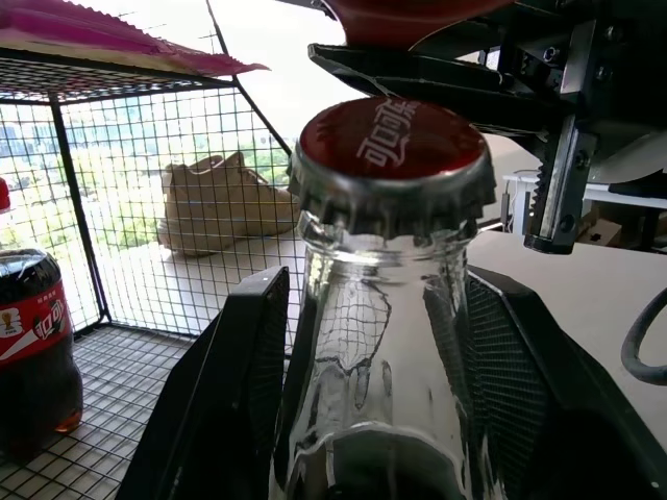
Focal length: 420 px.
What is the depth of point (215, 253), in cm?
57.9
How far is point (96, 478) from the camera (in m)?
0.217
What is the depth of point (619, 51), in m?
0.114
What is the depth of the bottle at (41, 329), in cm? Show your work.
True size ≈ 11.0 cm
Opposite edges: (41, 251), (41, 446)
Size in pixels = 446 - 251 = 195 px
Depth = focal length × true size / size in pixels = 420 × 11.0 / 195 = 23.7 cm
